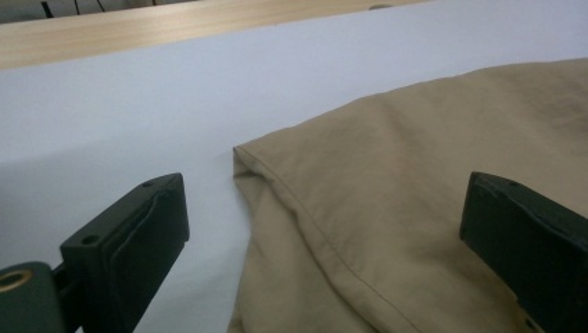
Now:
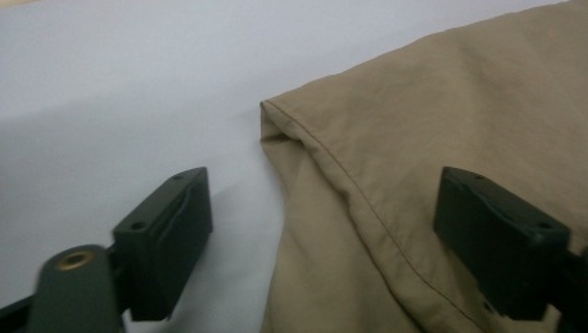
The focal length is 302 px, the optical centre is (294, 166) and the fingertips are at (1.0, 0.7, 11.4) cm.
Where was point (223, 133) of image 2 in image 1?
[203, 171]
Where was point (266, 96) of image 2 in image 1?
[237, 143]
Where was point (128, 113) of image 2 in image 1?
[124, 154]
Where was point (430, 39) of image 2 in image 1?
[361, 101]
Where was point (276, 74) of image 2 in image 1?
[245, 125]
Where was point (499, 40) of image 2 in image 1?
[414, 102]
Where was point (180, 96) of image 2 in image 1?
[168, 141]
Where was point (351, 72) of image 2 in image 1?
[302, 125]
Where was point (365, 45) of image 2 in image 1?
[314, 103]
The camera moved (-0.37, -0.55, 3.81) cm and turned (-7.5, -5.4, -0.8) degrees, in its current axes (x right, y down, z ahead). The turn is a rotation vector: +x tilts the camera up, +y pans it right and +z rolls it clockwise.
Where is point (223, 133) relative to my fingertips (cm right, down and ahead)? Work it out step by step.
In image 1: (203, 171)
Lens distortion: small, but there's too little parallax to triangulate reliably
Estimated depth ≈ 12.1 cm
Right of the camera = (x − centre x) × depth / focal length = (223 − 294) × 12.1 / 302 = -2.8 cm
Down from the camera = (y − centre y) × depth / focal length = (133 − 166) × 12.1 / 302 = -1.3 cm
Offset = (right, down, depth) − fingertips = (-2.8, -1.3, 12.1) − (1.0, 0.7, 11.4) = (-3.8, -2.0, 0.7) cm
Between the fingers? maybe
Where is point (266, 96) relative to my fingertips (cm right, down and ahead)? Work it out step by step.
In image 1: (237, 143)
Lens distortion: small
Without the rotation = (237, 143) rotated by (7.5, 5.4, 0.8) degrees = (266, 103)
Parallax in y = 103 − 96 = 7 px, too small to triangulate
Estimated depth ≈ 13.1 cm
Right of the camera = (x − centre x) × depth / focal length = (266 − 294) × 13.1 / 302 = -1.2 cm
Down from the camera = (y − centre y) × depth / focal length = (96 − 166) × 13.1 / 302 = -3.0 cm
Offset = (right, down, depth) − fingertips = (-1.2, -3.0, 13.1) − (1.0, 0.7, 11.4) = (-2.2, -3.7, 1.7) cm
Between the fingers? no
